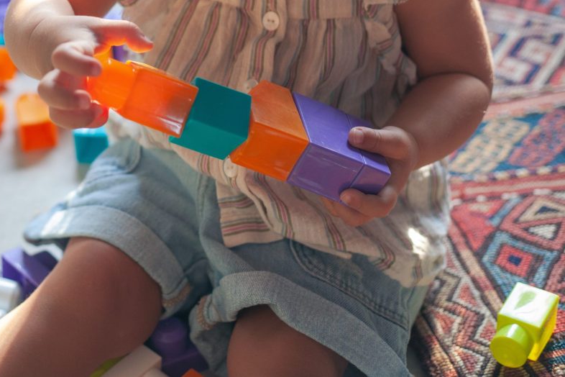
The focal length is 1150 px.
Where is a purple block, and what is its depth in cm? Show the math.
Position in the image: (175, 347)
Edges: (159, 321), (188, 370)
Apparent span = √((188 - 159)² + (370 - 321)²) = 57 px
Actual span ≈ 3.5 cm
Depth = focal length × actual span / apparent span = 1150 × 3.5 / 57 = 70.6 cm
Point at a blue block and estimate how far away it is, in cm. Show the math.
Position in the image: (216, 120)
Edges: (199, 152), (232, 89)
Apparent span = √((232 - 199)² + (152 - 89)²) = 71 px
Actual span ≈ 3.6 cm
Depth = focal length × actual span / apparent span = 1150 × 3.6 / 71 = 58.3 cm
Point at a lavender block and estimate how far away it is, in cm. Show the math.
Position in the image: (26, 268)
Edges: (1, 264), (50, 270)
Apparent span = √((50 - 1)² + (270 - 264)²) = 49 px
Actual span ≈ 3.3 cm
Depth = focal length × actual span / apparent span = 1150 × 3.3 / 49 = 77.4 cm
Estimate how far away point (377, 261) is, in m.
0.689
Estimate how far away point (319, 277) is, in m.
0.682
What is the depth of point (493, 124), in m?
0.862
